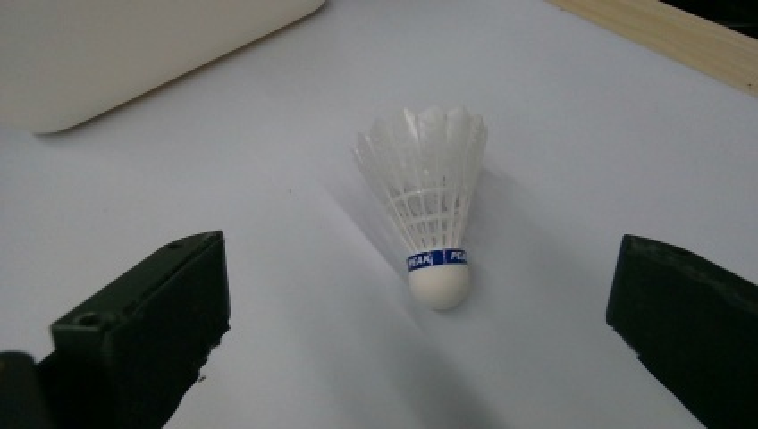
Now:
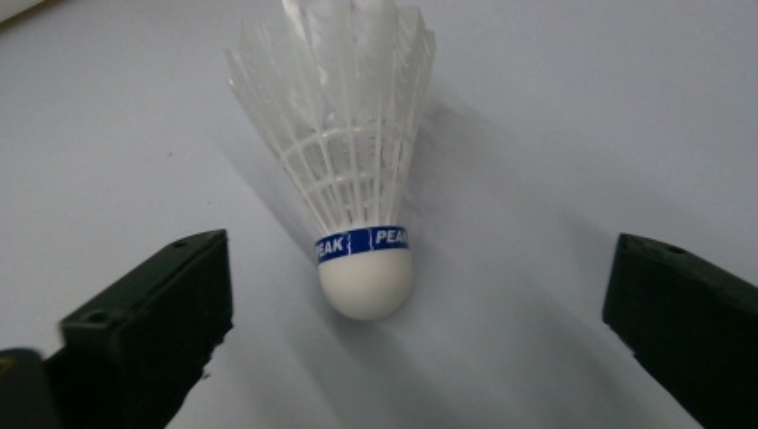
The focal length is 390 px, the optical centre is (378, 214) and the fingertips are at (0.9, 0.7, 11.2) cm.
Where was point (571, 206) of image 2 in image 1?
[580, 241]
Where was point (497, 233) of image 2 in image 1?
[525, 258]
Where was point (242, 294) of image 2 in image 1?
[342, 292]
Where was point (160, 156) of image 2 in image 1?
[281, 192]
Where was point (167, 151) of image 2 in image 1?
[287, 188]
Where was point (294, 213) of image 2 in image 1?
[382, 238]
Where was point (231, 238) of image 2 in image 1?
[337, 253]
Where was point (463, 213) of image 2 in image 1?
[501, 245]
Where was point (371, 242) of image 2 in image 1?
[444, 258]
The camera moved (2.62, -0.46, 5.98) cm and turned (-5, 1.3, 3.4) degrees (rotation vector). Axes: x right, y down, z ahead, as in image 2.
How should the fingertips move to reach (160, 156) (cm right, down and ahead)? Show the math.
Match in image 1: (281, 192)
Lens distortion: small
Corrected for the turn = (281, 192) rotated by (5, -1.3, -3.4) degrees = (269, 164)
Parallax in x = 269 - 160 = 109 px
Pixels from centre = 269 - 378 = -109 px
Depth = (focal length · move right - pixels from centre · move ahead) / parallax = (390 · 2.62 - (-109) · 5.98) / 109 = (1021.8 - (-651.82)) / 109 = 1673.62 / 109 = 15.4 cm
Right of the camera = (x - centre x) · depth / focal length = (160 - 378) · 15.4 / 390 = -8.6 cm
Down from the camera = (y - centre y) · depth / focal length = (156 - 214) · 15.4 / 390 = -2.3 cm
From the fingertips = (right, down, depth) - fingertips = (-8.6, -2.3, 15.4) - (0.9, 0.7, 11.2) = (-9.5, -3.0, 4.2) cm
Between the fingers? no
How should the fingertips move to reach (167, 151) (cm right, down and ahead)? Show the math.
Match in image 1: (287, 188)
Lens distortion: small
Corrected for the turn = (287, 188) rotated by (5, -1.3, -3.4) degrees = (274, 159)
Parallax in x = 274 - 167 = 107 px
Pixels from centre = 274 - 378 = -104 px
Depth = (focal length · move right - pixels from centre · move ahead) / parallax = (390 · 2.62 - (-104) · 5.98) / 107 = (1021.8 - (-621.92)) / 107 = 1643.72 / 107 = 15.4 cm
Right of the camera = (x - centre x) · depth / focal length = (167 - 378) · 15.4 / 390 = -8.3 cm
Down from the camera = (y - centre y) · depth / focal length = (151 - 214) · 15.4 / 390 = -2.5 cm
From the fingertips = (right, down, depth) - fingertips = (-8.3, -2.5, 15.4) - (0.9, 0.7, 11.2) = (-9.2, -3.2, 4.2) cm
Between the fingers? no
